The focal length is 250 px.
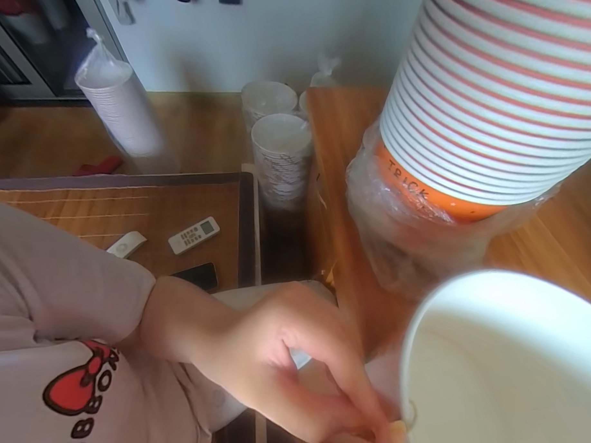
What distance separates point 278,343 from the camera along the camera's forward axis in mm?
149

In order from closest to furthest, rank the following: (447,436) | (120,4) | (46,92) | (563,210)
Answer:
(447,436)
(563,210)
(120,4)
(46,92)

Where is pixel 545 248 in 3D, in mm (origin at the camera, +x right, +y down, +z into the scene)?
(352, 38, 353)

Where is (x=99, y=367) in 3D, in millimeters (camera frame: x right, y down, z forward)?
(-179, 134, 230)

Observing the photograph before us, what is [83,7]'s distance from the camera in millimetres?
1416

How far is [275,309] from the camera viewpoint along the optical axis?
0.154m

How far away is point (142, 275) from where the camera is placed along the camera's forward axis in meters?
0.314

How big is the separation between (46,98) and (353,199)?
223.8 cm

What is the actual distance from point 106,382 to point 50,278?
111 millimetres

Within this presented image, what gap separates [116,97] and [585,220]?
3.934ft

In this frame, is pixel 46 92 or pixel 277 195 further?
pixel 46 92

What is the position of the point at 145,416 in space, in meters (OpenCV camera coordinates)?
(-0.175, 0.227, 0.292)

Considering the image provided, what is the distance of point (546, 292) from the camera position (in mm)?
169

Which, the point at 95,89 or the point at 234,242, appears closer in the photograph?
the point at 234,242

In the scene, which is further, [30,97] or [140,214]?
[30,97]

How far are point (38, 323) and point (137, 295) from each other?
3.98 inches

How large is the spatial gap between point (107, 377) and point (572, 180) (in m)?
0.571

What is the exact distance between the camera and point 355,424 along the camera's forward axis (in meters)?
0.127

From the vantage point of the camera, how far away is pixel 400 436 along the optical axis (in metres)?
0.114

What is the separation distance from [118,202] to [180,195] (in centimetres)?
17.5

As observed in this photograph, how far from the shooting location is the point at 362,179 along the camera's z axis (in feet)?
0.967

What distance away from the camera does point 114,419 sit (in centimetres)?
24.5

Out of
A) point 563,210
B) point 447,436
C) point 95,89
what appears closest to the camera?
point 447,436
